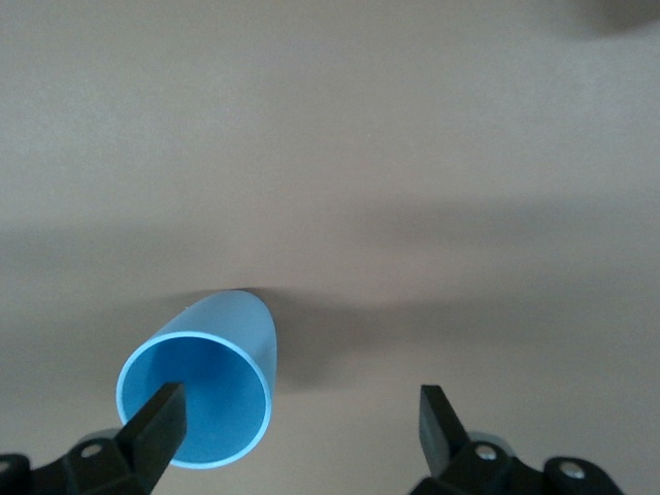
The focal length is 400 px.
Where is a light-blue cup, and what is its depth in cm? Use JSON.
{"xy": [219, 365], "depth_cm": 29.6}
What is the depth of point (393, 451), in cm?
33.4
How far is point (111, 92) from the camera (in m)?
0.266
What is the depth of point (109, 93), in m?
0.266
